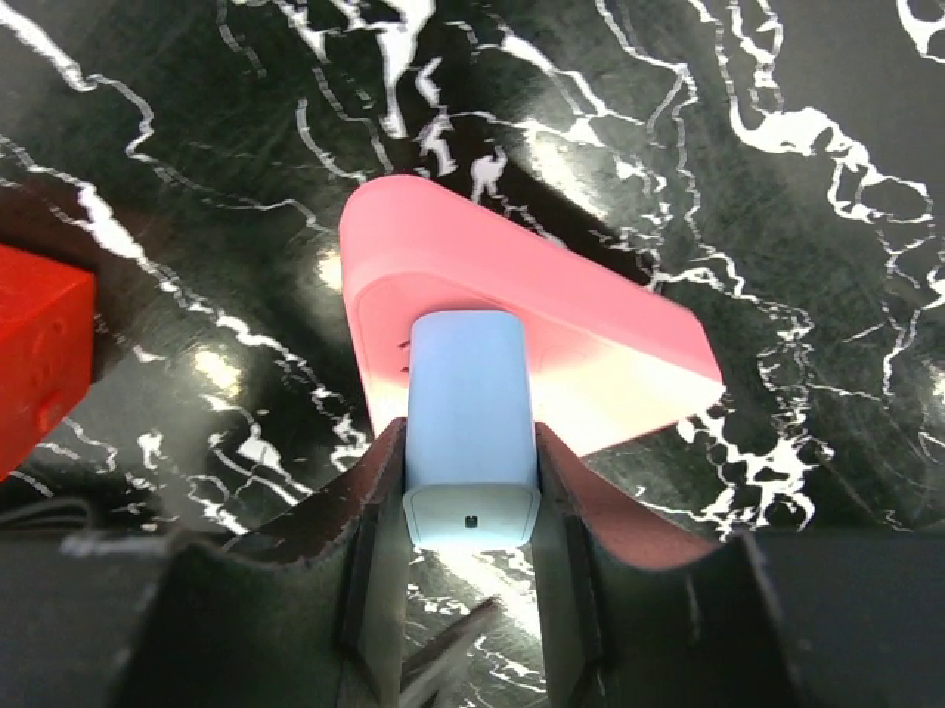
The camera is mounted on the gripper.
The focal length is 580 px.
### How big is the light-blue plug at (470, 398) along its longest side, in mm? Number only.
55

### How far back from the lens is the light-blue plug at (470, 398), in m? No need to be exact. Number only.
0.12

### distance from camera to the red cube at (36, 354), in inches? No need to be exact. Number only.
7

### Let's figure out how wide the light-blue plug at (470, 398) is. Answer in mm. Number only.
26

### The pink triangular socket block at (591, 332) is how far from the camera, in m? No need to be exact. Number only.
0.16

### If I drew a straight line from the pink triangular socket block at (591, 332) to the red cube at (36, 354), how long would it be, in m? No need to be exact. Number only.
0.18

